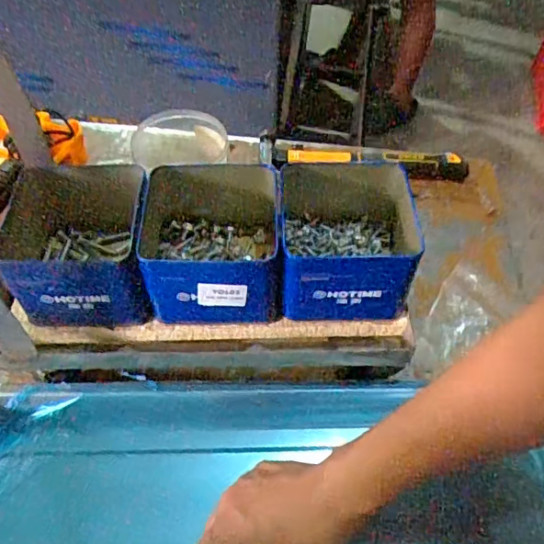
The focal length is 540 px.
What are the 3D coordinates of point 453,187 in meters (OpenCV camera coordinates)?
(0.248, -0.116, 0.736)

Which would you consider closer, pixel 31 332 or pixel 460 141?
pixel 31 332

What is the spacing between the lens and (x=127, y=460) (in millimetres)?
489

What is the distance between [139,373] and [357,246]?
0.233m

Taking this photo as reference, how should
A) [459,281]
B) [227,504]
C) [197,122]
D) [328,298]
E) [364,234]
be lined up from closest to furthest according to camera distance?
[227,504], [328,298], [364,234], [459,281], [197,122]

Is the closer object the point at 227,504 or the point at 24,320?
the point at 227,504

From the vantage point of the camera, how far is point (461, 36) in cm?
243.9

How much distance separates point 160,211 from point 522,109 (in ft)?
5.766

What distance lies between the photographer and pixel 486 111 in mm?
1872

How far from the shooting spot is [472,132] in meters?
1.924

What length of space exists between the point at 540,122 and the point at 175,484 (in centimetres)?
189.3

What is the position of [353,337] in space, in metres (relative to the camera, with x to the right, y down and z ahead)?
(0.075, 0.061, 0.497)

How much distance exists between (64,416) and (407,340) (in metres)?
0.316

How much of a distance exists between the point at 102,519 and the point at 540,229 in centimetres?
149.6

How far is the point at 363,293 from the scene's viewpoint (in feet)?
1.475

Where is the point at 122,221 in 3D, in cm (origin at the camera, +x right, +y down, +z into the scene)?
(-14.3, -4.9, 51.7)

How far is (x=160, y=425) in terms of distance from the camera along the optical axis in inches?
19.34

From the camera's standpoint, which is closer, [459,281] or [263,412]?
[263,412]

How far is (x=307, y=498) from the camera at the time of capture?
0.380 m

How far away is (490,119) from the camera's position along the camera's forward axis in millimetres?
1890

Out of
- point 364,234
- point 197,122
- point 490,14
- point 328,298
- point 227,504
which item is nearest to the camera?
point 227,504

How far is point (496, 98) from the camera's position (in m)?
1.845

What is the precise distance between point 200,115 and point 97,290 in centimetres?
31.5
